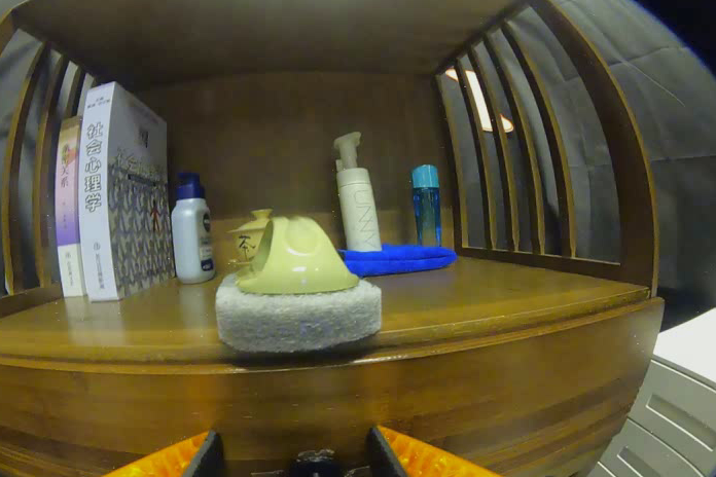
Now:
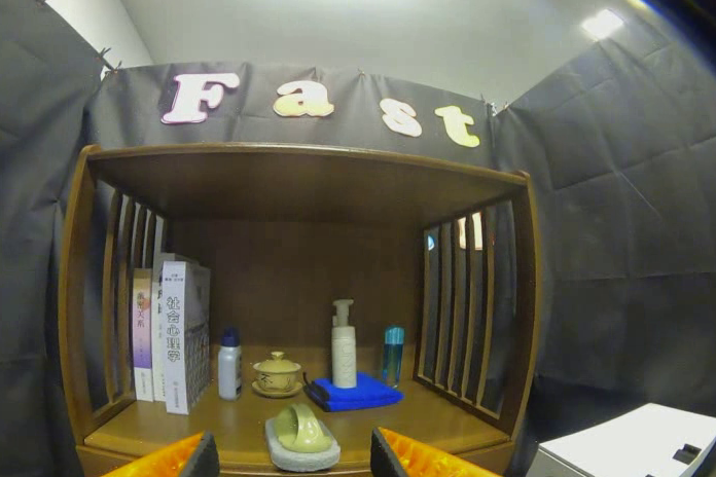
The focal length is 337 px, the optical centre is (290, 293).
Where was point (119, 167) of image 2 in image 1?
[42, 7]
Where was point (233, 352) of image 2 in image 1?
[192, 205]
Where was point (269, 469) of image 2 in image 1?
[219, 352]
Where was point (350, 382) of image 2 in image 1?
[372, 245]
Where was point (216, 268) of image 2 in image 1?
[177, 128]
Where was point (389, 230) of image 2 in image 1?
[392, 77]
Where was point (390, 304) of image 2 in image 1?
[411, 158]
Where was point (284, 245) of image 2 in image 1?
[262, 96]
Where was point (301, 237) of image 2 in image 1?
[283, 86]
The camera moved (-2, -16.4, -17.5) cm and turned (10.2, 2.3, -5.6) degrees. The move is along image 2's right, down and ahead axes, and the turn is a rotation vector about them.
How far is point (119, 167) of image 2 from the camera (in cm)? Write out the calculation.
In image 1: (42, 7)
Lens distortion: too large to triangulate
Estimated depth ≈ 34.1 cm
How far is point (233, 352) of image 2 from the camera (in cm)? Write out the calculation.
In image 1: (192, 205)
Lens distortion: too large to triangulate
Estimated depth ≈ 52.7 cm
